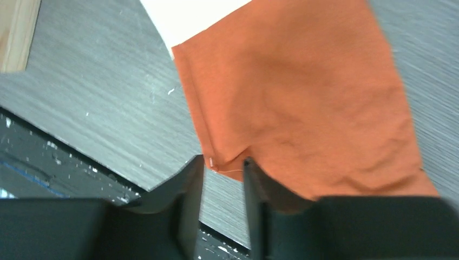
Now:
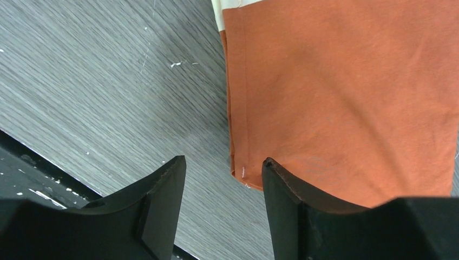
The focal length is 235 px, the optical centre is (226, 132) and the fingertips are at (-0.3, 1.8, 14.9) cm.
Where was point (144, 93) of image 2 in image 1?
[159, 116]
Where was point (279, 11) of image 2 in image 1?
[208, 38]
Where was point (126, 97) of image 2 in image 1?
[150, 122]
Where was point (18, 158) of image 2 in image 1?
[107, 176]
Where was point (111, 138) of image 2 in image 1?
[150, 152]
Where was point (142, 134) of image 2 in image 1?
[166, 144]
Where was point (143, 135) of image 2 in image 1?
[167, 145]
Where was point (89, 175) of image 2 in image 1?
[145, 181]
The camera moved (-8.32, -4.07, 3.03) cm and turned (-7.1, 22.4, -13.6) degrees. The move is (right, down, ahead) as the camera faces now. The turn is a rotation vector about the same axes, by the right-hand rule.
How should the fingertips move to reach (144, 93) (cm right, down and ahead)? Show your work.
Match in image 1: (159, 116)
Lens distortion: small
Without the rotation = (159, 116) rotated by (7.1, -22.4, 13.6) degrees = (50, 47)
Shift in x = 50 - 144 = -94 px
Pixels from centre = 50 - 226 = -176 px
Depth = (focal length * move right - pixels from centre * move ahead) / shift = (235 * (-8.32) - (-176) * 3.03) / (-94) = (-1955.2 - (-533.28)) / (-94) = -1421.92 / (-94) = 15.1 cm
Right of the camera = (x - centre x) * depth / focal length = (144 - 226) * 15.1 / 235 = -5.3 cm
Down from the camera = (y - centre y) * depth / focal length = (93 - 132) * 15.1 / 235 = -2.5 cm
From the fingertips = (right, down, depth) - fingertips = (-5.3, -2.5, 15.1) - (-0.3, 1.8, 14.9) = (-5.0, -4.3, 0.2) cm
Is that point where the fingertips would close? no
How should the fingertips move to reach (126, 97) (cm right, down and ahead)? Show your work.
Match in image 1: (150, 122)
Lens distortion: small
Without the rotation = (150, 122) rotated by (7.1, -22.4, 13.6) degrees = (35, 51)
Shift in x = 35 - 126 = -91 px
Pixels from centre = 35 - 226 = -191 px
Depth = (focal length * move right - pixels from centre * move ahead) / shift = (235 * (-8.32) - (-191) * 3.03) / (-91) = (-1955.2 - (-578.73)) / (-91) = -1376.47 / (-91) = 15.1 cm
Right of the camera = (x - centre x) * depth / focal length = (126 - 226) * 15.1 / 235 = -6.4 cm
Down from the camera = (y - centre y) * depth / focal length = (97 - 132) * 15.1 / 235 = -2.2 cm
From the fingertips = (right, down, depth) - fingertips = (-6.4, -2.2, 15.1) - (-0.3, 1.8, 14.9) = (-6.1, -4.0, 0.2) cm
Is that point where the fingertips would close? no
